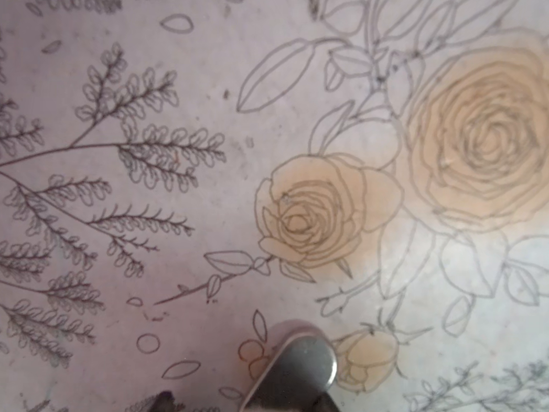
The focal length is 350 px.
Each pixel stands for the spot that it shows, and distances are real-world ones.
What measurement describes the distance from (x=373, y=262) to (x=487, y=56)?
1.88 inches

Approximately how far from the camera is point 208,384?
95 millimetres

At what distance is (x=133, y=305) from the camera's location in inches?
3.52

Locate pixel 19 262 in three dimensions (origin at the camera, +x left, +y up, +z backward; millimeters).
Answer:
(67, -14, -87)

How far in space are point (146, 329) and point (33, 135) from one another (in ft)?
0.17

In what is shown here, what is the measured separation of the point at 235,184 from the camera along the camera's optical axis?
0.271ft

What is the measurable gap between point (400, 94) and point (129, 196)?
66mm

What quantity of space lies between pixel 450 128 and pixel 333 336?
0.05 m

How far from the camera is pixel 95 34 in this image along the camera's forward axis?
75mm

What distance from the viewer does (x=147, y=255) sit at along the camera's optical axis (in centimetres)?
8.6

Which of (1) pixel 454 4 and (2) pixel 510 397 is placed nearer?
(1) pixel 454 4

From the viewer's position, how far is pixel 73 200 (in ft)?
0.27

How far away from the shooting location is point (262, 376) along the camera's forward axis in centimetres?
9.0

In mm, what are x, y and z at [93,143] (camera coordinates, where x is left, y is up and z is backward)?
(43, 14, -80)

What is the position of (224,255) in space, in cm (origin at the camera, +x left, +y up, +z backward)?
(1.3, -1.1, -8.7)

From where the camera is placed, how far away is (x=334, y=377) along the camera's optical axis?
9.1 centimetres

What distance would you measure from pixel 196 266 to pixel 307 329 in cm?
3.2

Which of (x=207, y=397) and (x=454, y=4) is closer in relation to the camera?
(x=454, y=4)

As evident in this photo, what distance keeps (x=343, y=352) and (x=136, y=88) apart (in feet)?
0.26

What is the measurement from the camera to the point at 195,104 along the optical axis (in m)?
0.08
